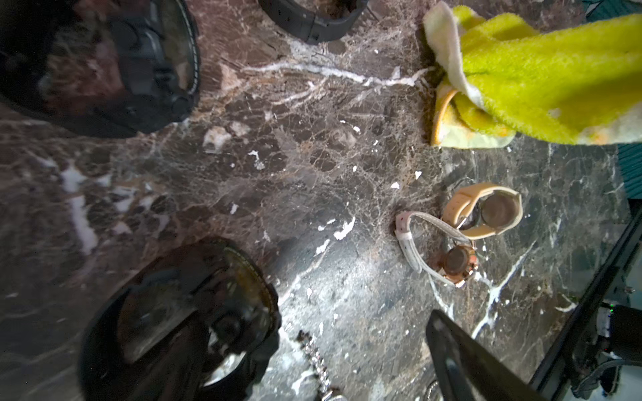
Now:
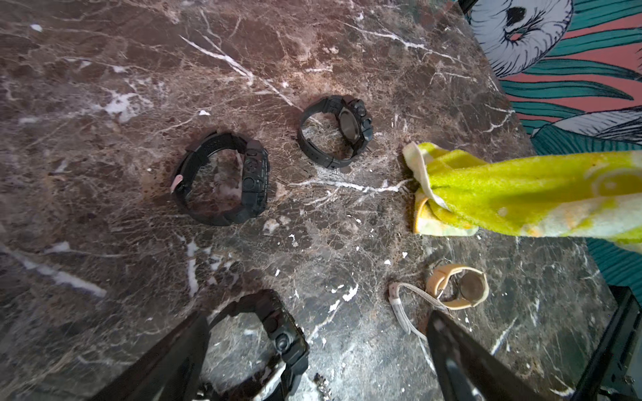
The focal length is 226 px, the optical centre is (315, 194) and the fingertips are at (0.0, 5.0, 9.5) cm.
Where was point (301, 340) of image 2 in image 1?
[264, 314]
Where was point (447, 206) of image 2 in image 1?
[483, 102]
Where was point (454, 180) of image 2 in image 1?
[498, 61]
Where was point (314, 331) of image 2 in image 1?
[295, 281]
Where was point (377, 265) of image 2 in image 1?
[382, 190]
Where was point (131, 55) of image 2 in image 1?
out of view
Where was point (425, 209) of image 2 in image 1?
[449, 110]
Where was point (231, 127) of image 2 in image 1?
out of view
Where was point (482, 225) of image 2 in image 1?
[525, 129]
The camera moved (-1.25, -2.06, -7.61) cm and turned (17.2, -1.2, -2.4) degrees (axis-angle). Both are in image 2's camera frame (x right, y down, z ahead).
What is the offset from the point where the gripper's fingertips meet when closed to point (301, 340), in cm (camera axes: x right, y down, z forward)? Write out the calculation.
In image 1: (264, 314)
Lens distortion: small
Without the rotation = (264, 314) rotated by (-17.2, 1.2, 2.4) degrees = (249, 417)
Shift in y = 417 - 340 = 77 px
Pixels from centre = 417 - 194 = 223 px
Depth = (focal length * move down - pixels from centre * move ahead) / shift = (226 * (-2.06) - 223 * (-7.61)) / 77 = (-465.56 - (-1697.03)) / 77 = 1231.47 / 77 = 16.0 cm
Right of the camera: about -1.0 cm
Down from the camera: about 9.7 cm
From the fingertips = (right, down, depth) - fingertips = (-1.0, 9.7, 16.0) - (0.0, 5.0, 9.5) = (-1.0, 4.7, 6.5) cm
Between the fingers? no
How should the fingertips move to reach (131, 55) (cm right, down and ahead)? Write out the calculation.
In image 1: out of view, so can't triangulate
Depth: about 20.7 cm
Right of the camera: about -17.0 cm
Down from the camera: about -11.9 cm
From the fingertips = (right, down, depth) - fingertips = (-17.0, -11.9, 20.7) - (0.0, 5.0, 9.5) = (-17.0, -16.9, 11.2) cm
Between the fingers? no
